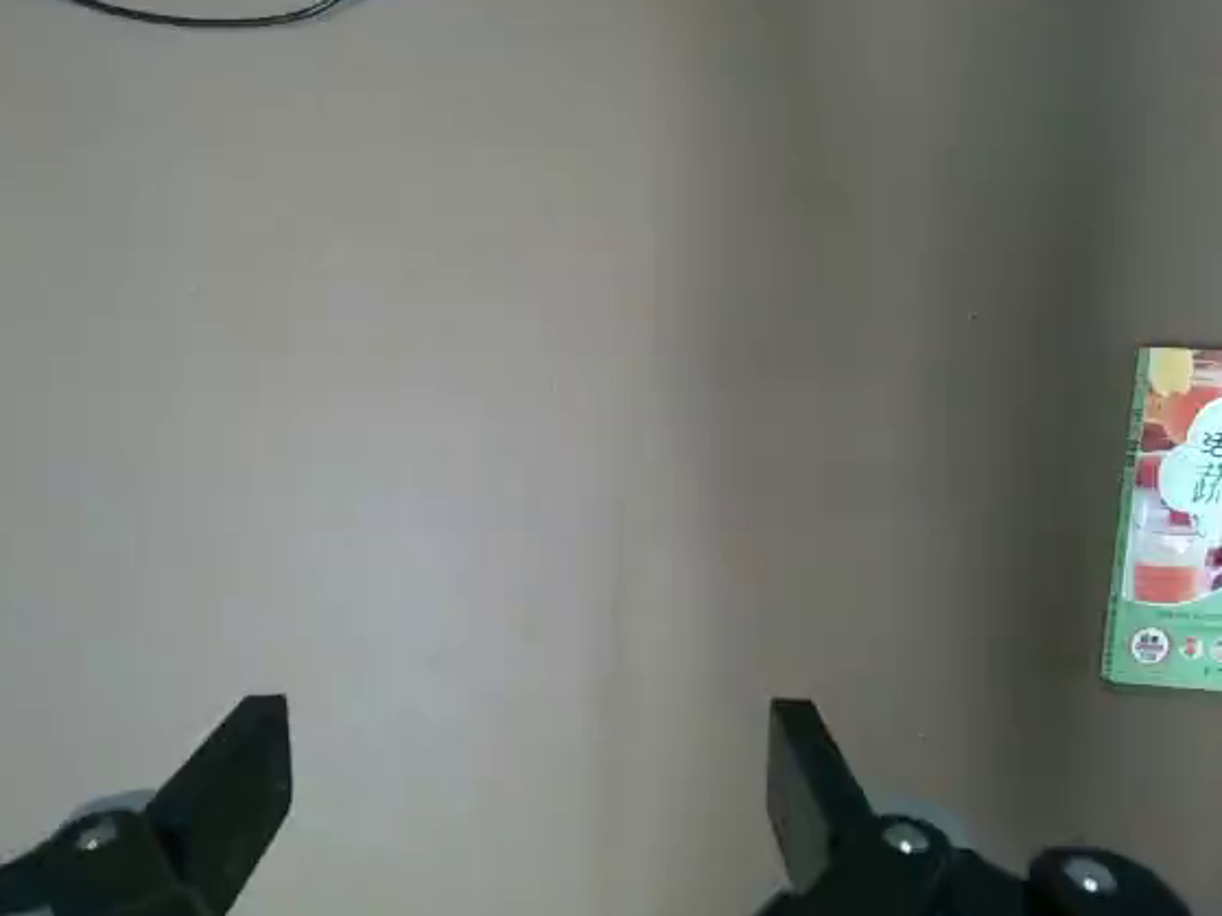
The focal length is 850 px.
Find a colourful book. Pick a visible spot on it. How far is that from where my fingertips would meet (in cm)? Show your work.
Where the fingertips would meet: at (533, 713), depth: about 15.6 cm
Colourful book: at (1190, 624), depth: about 59.6 cm
Ahead = object depth - fingertip depth = 59.6 - 15.6 = 44.0 cm
Right of the fingertips: about 44.2 cm
Down from the fingertips: about 8.1 cm
Total distance = sqrt(ahead^2 + right^2 + down^2) = sqrt(44.0^2 + 44.2^2 + 8.1^2) = 62.9 cm
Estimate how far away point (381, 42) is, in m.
0.579
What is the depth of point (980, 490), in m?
0.602
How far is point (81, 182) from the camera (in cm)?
58.9
